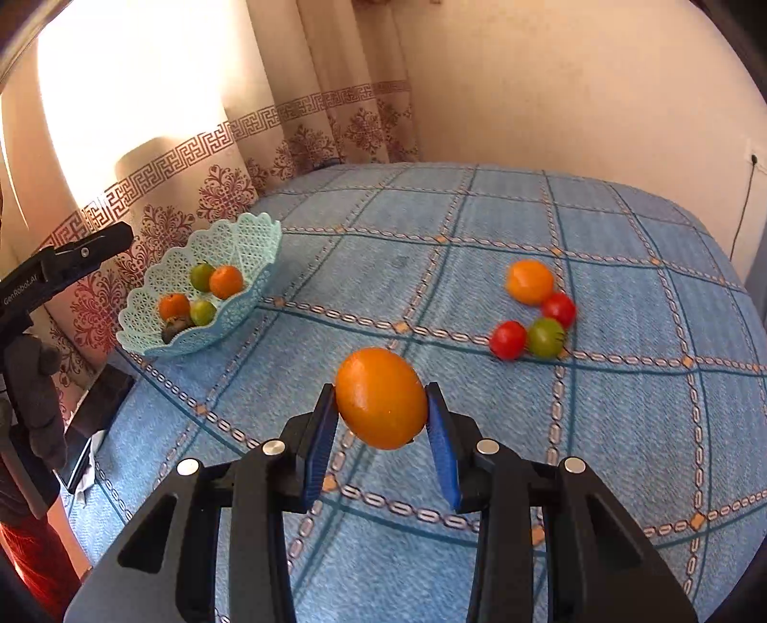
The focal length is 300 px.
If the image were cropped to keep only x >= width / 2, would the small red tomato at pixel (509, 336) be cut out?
No.
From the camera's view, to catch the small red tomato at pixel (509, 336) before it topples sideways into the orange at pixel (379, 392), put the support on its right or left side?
Left.
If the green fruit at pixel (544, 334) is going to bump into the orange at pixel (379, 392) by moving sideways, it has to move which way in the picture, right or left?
Left.
